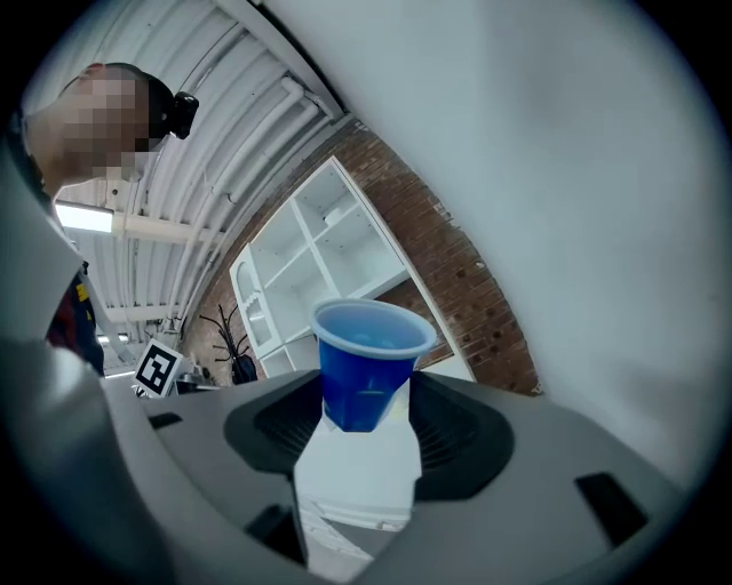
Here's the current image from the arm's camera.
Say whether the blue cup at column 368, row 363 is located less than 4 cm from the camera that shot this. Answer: no
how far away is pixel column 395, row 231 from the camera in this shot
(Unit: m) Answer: 0.923 m
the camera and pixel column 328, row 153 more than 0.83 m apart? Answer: yes
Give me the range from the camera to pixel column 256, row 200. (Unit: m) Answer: 1.286 m
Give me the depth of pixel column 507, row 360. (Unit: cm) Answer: 70.2 cm
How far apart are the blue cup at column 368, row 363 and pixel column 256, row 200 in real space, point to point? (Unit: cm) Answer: 176.4 cm
